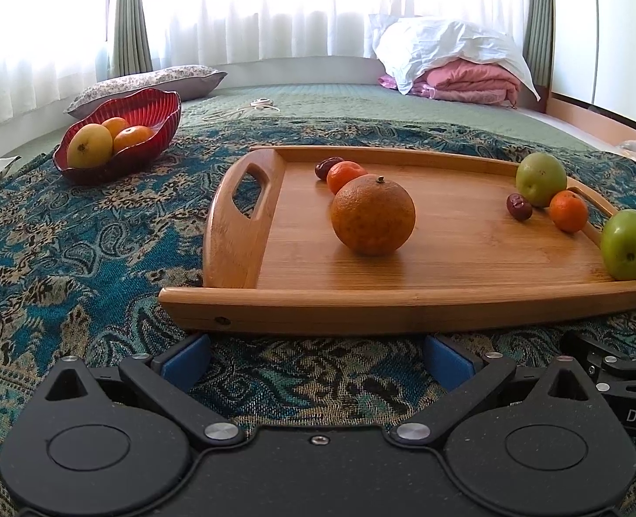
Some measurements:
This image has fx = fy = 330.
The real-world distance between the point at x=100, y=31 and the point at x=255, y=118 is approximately 138.5 centimeters.
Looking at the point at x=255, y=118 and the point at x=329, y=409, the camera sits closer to the point at x=329, y=409.
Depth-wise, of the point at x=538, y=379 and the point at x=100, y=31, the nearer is the point at x=538, y=379.
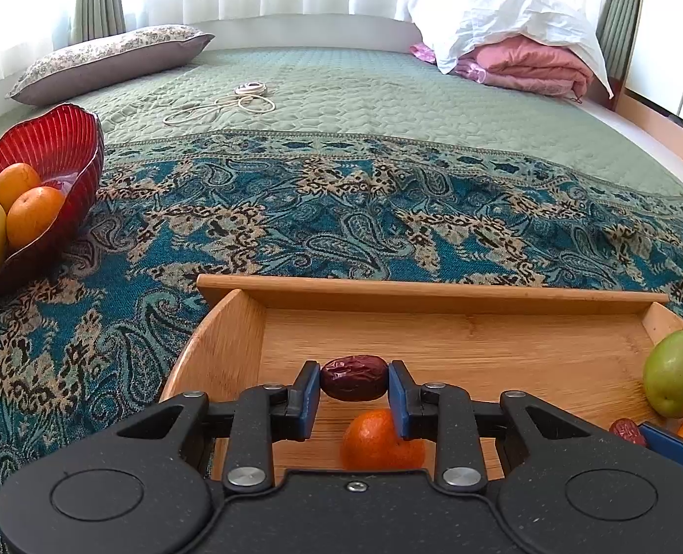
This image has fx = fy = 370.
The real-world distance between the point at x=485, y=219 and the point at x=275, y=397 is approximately 29.7 centimeters.
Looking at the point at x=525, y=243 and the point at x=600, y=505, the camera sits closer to the point at x=600, y=505.
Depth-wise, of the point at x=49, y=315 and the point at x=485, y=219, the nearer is the point at x=49, y=315.
